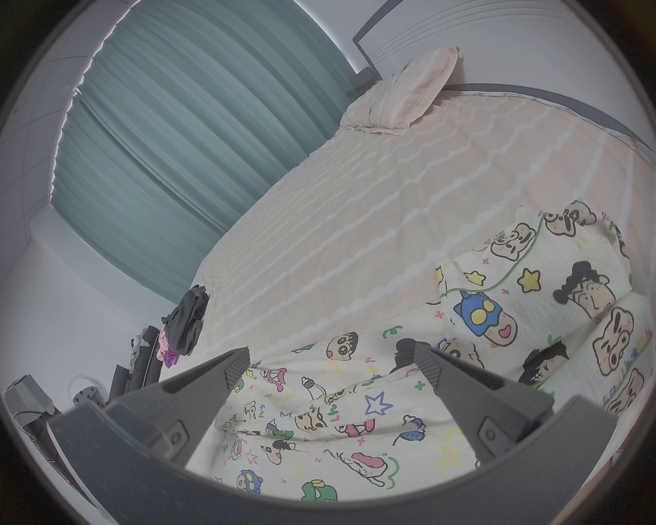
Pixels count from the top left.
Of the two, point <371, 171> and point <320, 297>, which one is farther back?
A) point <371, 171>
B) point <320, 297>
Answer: A
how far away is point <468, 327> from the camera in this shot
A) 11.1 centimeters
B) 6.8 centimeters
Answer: A
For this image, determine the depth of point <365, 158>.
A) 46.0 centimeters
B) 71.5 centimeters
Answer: A
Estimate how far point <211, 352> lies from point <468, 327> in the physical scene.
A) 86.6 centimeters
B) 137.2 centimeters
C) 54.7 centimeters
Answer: C
